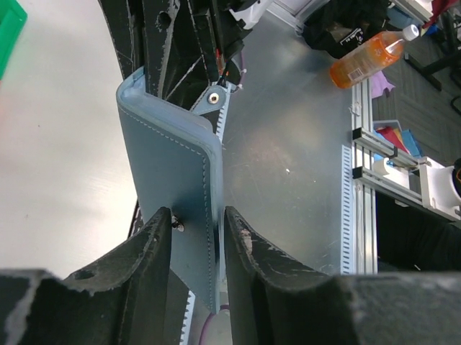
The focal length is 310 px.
<question>Which is closer to the camera if you compare the green bin and the orange bottle?
A: the orange bottle
B: the green bin</question>
<answer>B: the green bin</answer>
<question>What does the orange bottle measure across?
A: 13.9 centimeters
B: 7.4 centimeters</question>
<answer>B: 7.4 centimeters</answer>
